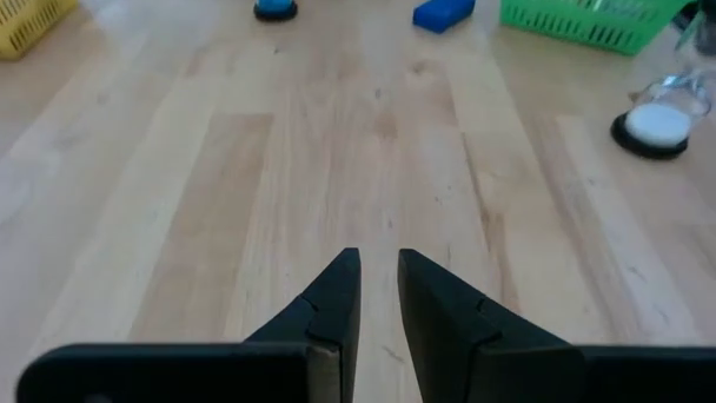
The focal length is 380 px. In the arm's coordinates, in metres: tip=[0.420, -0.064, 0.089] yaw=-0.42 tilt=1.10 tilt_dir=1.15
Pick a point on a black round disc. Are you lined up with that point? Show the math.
Black round disc: pixel (657, 153)
Spot straight below the gripper: (363, 371)
Error right in the picture ≈ 0.204 m
Error up in the picture ≈ 0.135 m
Picture right, in the arm's axes = (cos(yaw), sin(yaw)) = (cos(-0.42), sin(-0.42)) = (0.913, -0.408)
Picture up, in the arm's axes = (-sin(yaw), cos(yaw)) = (0.408, 0.913)
Move = error right · picture right + error up · picture up = 0.204 · (0.913, -0.408) + 0.135 · (0.408, 0.913) = (0.241, 0.040) m
New position = tip + move = (0.420, -0.064) + (0.241, 0.040) = (0.661, -0.024) m
Distance to move = √(0.241² + 0.040²) = 0.244 m
Lined up (within 0.02 m)? 0.244 ≥ 0.02, so no
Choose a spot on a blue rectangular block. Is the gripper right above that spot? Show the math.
Blue rectangular block: pixel (448, 8)
Spot straight below the gripper: (363, 371)
Error right in the picture ≈ 0.093 m
Error up in the picture ≈ 0.326 m
Picture right, in the arm's axes = (cos(yaw), sin(yaw)) = (cos(-0.42), sin(-0.42)) = (0.913, -0.408)
Picture up, in the arm's axes = (-sin(yaw), cos(yaw)) = (0.408, 0.913)
Move = error right · picture right + error up · picture up = 0.093 · (0.913, -0.408) + 0.326 · (0.408, 0.913) = (0.218, 0.260) m
New position = tip + move = (0.420, -0.064) + (0.218, 0.260) = (0.638, 0.196) m
Distance to move = √(0.218² + 0.260²) = 0.339 m
Lined up (within 0.02 m)? 0.339 ≥ 0.02, so no
